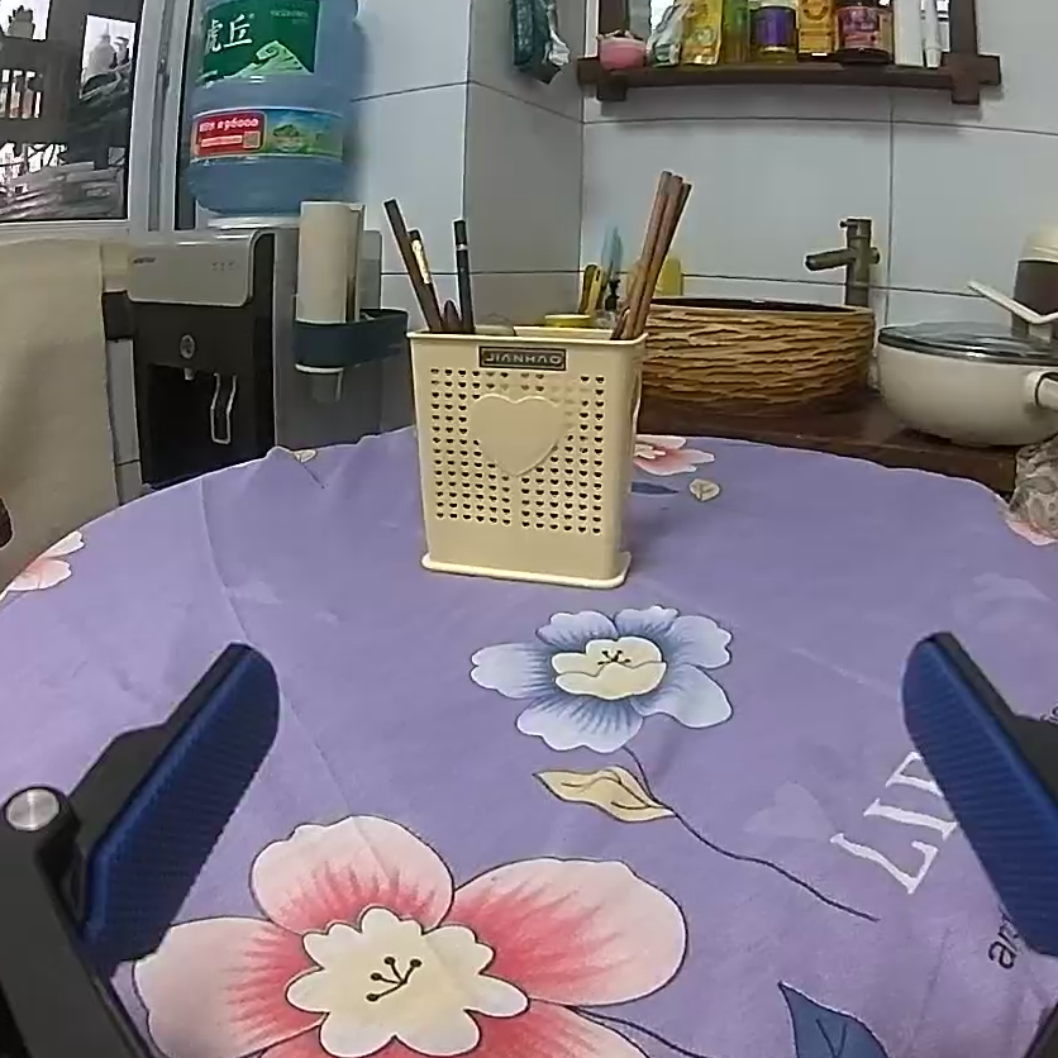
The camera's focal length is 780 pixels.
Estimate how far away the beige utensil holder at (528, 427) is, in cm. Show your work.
Physical size ≈ 13.3 cm
Edge pixels: (418, 447), (631, 461)
Size in pixels = √((631 - 418)² + (461 - 447)²) = 213 px
Depth = focal length · physical size / size in pixels = 780 · 13.3 / 213 = 48.7 cm
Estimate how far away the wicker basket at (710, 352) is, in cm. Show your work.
Physical size ≈ 14.0 cm
Edge pixels: (755, 410), (762, 301)
Size in pixels = √((762 - 755)² + (410 - 301)²) = 109 px
Depth = focal length · physical size / size in pixels = 780 · 14.0 / 109 = 100.2 cm
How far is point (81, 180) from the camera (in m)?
1.044
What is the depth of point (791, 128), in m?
1.282
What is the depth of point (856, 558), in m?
0.498
